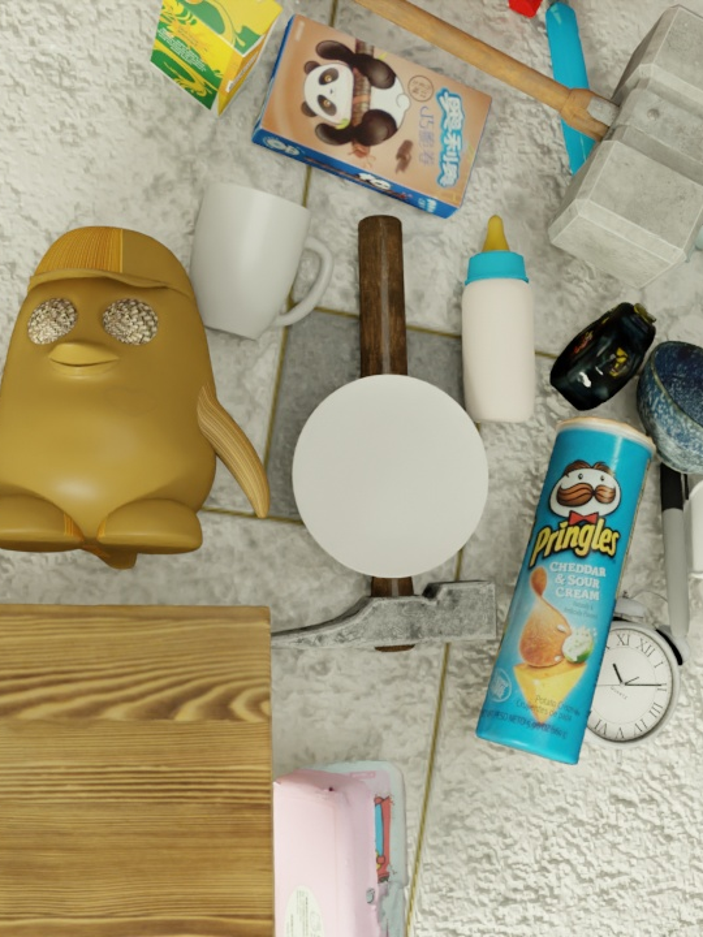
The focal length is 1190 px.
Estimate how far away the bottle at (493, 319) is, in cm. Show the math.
Opposite edges: (493, 215), (501, 422)
True size across the line of sight ≈ 14.6 cm
Size in pixels = √((501 - 493)² + (422 - 215)²) = 207 px
Distance from the camera = focal length · true size / size in pixels = 1190 · 14.6 / 207 = 83.9 cm
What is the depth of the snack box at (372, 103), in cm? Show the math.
Opposite edges: (272, 77), (475, 158)
True size across the line of sight ≈ 15.1 cm
Size in pixels = √((475 - 272)² + (158 - 77)²) = 219 px
Distance from the camera = focal length · true size / size in pixels = 1190 · 15.1 / 219 = 82.1 cm
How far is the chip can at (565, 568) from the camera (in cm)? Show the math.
Opposite edges: (609, 419), (525, 751)
True size across the line of sight ≈ 23.5 cm
Size in pixels = √((609 - 525)² + (751 - 419)²) = 342 px
Distance from the camera = focal length · true size / size in pixels = 1190 · 23.5 / 342 = 81.8 cm
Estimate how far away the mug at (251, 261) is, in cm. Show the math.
Opposite edges: (251, 187), (251, 339)
True size across the line of sight ≈ 10.1 cm
Size in pixels = 339 - 187 = 152 px
Distance from the camera = focal length · true size / size in pixels = 1190 · 10.1 / 152 = 79.1 cm
